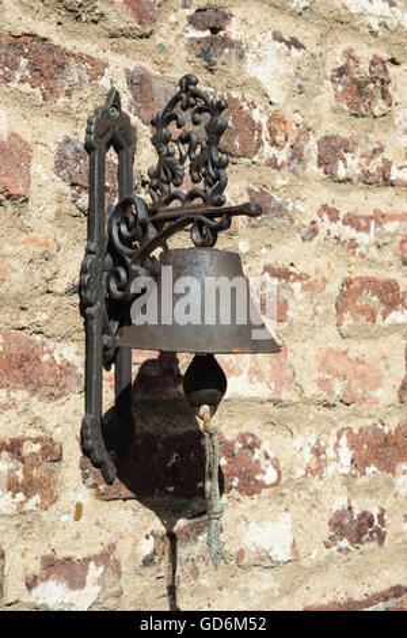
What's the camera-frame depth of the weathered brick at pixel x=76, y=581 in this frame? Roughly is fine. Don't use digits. One hundred thirteen centimetres.
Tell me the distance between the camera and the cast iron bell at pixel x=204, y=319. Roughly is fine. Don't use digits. One hundred seven centimetres.
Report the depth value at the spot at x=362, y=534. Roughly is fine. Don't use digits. One hundred thirty-four centimetres.
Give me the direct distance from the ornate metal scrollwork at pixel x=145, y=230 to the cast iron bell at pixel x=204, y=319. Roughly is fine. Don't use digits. Ten centimetres.
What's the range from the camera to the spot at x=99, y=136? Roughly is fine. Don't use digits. One hundred fifteen centimetres.
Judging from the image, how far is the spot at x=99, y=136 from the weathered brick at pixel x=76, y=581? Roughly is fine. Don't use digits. Thirty-nine centimetres.
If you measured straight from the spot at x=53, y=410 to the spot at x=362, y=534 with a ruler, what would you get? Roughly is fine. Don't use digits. Thirty-nine centimetres.
